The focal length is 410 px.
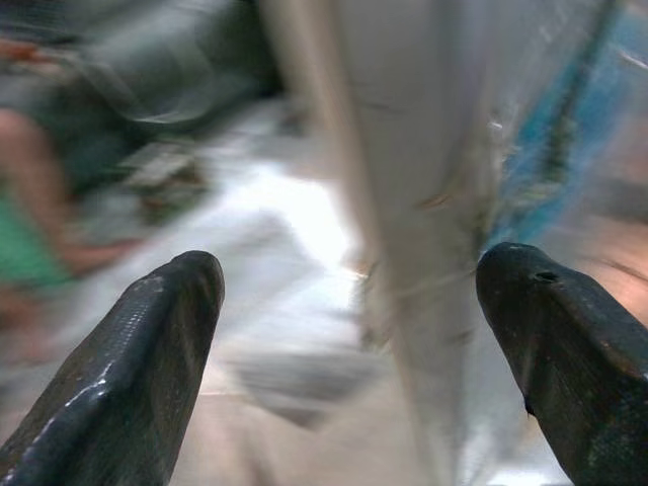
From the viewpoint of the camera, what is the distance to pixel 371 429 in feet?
2.632

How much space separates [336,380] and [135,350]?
0.837m

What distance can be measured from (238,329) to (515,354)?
0.927 metres

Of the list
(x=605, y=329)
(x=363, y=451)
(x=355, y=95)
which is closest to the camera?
(x=605, y=329)

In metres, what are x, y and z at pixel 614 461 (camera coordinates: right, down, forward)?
(0.042, 0.032, 0.061)

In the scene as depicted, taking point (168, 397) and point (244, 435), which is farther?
point (244, 435)

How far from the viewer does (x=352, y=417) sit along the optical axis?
2.679 ft

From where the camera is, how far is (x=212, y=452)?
0.835 metres

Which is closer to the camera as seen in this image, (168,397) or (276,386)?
(168,397)

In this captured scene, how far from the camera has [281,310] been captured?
0.962 m

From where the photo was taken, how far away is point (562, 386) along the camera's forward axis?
0.070m

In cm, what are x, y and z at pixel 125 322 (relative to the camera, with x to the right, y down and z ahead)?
(-3.1, 1.2, 6.5)

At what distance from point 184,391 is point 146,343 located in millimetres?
20

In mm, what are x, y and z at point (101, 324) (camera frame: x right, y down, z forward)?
(-36, 13, 66)

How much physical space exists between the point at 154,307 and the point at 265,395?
86.0cm

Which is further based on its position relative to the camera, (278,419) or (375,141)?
(278,419)

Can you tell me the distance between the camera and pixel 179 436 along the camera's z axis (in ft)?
0.255

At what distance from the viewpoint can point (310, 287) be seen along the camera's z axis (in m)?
0.981

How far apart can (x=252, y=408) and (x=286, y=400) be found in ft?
0.238

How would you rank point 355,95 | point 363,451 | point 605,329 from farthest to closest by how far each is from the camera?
point 363,451
point 355,95
point 605,329

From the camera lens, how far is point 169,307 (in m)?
0.071

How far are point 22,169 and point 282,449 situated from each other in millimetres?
850

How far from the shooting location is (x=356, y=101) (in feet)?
0.294
